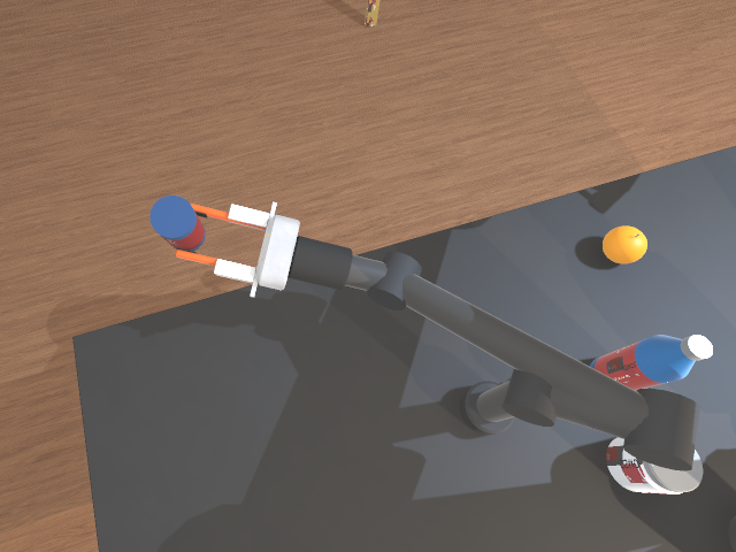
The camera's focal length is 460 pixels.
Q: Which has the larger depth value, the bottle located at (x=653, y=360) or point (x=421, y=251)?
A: That would be point (x=421, y=251).
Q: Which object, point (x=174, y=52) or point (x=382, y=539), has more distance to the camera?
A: Point (x=174, y=52) is farther.
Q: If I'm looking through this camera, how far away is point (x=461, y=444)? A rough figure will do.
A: I'd say 71 centimetres.
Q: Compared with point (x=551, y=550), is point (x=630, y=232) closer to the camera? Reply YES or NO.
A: NO
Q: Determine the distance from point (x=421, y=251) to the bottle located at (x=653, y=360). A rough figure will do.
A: About 37 centimetres, straight-line.
